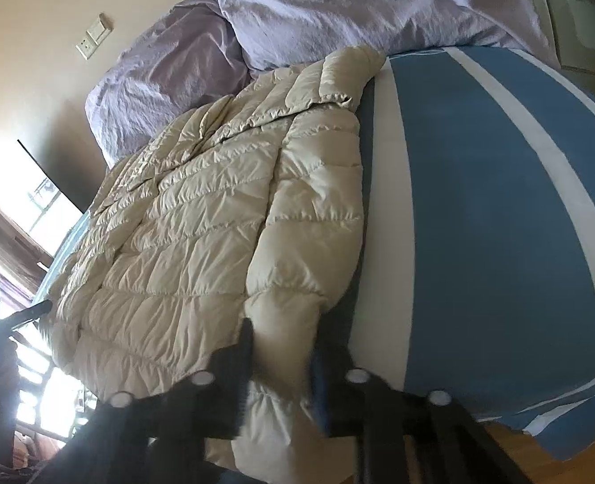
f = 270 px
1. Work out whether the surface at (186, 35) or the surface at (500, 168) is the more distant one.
the surface at (186, 35)
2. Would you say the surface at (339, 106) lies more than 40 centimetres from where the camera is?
no
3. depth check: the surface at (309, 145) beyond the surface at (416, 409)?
yes
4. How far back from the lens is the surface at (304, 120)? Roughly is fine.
~22 centimetres
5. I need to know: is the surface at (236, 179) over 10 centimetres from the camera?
yes
